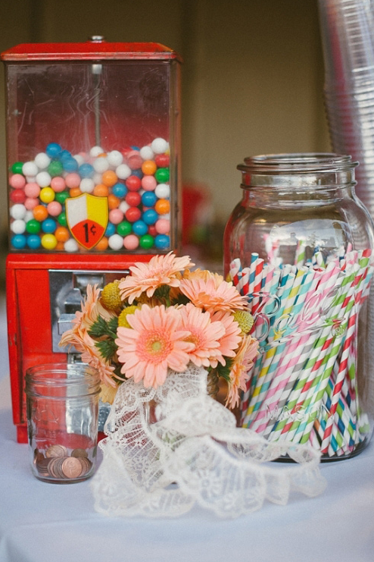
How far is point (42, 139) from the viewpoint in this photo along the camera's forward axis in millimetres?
1010

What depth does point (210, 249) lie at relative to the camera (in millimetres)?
3623

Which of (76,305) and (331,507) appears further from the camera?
(76,305)

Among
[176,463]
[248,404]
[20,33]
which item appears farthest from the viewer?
[20,33]

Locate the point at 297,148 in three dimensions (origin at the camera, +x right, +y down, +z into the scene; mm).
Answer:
(715, -854, 4521)

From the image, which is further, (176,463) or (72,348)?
(72,348)

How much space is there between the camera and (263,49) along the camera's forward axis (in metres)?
4.25

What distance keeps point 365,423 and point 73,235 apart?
1.55 ft

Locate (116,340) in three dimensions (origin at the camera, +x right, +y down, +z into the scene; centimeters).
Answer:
(-8, 6, 75)

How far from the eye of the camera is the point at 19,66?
3.23 ft

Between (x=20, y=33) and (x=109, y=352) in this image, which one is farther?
(x=20, y=33)

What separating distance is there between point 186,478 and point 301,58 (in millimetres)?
4047

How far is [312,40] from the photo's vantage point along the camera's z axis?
14.4ft

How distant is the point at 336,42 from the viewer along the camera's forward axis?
1.04 meters

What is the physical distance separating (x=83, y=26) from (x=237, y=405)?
3305mm

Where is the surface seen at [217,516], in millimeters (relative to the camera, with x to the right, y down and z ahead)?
(32, 244, 733)

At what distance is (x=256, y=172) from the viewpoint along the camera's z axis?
0.90 metres

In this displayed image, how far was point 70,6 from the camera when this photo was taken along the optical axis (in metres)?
3.74

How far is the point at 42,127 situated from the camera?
101cm

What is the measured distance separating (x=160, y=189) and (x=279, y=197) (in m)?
0.17

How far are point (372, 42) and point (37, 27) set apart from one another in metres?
3.04

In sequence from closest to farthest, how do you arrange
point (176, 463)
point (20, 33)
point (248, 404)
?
point (176, 463)
point (248, 404)
point (20, 33)

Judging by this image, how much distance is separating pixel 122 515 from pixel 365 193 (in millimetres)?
607
